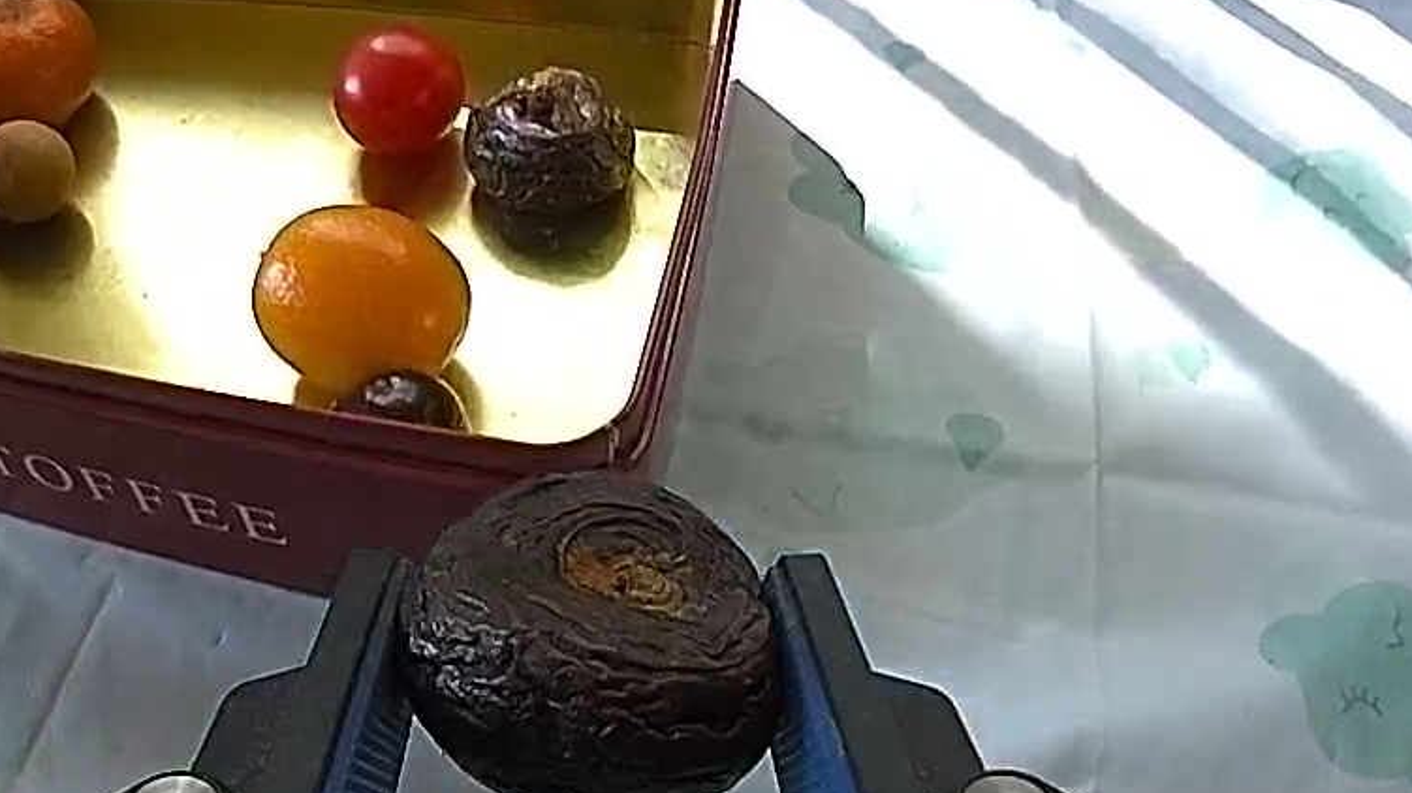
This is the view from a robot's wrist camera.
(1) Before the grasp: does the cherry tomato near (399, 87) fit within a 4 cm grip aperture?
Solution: Yes
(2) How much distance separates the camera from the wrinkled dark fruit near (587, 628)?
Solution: 10.3 cm
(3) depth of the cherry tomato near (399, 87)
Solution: 25.8 cm
